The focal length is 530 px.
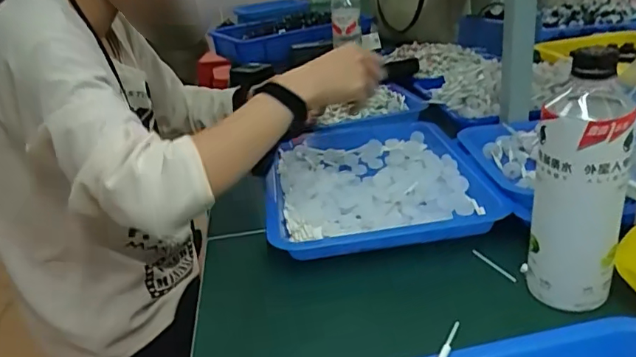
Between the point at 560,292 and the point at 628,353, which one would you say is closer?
the point at 628,353

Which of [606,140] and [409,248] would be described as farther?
[409,248]

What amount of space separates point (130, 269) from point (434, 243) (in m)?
0.469

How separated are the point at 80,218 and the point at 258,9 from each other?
142.7 cm

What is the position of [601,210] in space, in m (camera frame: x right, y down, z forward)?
(0.221, 0.025, 0.413)

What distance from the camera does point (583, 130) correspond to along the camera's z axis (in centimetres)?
38.7

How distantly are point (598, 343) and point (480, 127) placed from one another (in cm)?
42.3

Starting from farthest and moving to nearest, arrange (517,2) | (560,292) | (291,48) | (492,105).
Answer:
(291,48) > (492,105) > (517,2) > (560,292)

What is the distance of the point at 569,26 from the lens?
140.8 cm

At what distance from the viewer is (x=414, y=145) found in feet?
2.637

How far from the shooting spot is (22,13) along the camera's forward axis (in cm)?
56.7

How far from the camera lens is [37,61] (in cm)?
55.8

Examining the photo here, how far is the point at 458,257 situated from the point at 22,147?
516mm

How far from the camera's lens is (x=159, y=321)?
807mm

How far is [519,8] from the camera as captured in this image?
735 mm

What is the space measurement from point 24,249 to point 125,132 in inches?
12.30

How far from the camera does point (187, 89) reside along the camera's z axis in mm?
1030

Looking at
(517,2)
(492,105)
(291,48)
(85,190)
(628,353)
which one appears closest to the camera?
(628,353)

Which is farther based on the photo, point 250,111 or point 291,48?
point 291,48

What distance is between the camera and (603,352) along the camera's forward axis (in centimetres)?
38.2

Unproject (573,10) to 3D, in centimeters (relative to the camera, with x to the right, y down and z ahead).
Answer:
(69.6, -45.7, 144.4)

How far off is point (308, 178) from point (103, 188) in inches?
10.68

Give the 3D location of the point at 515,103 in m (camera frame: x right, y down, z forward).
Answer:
(0.297, -0.113, 0.798)
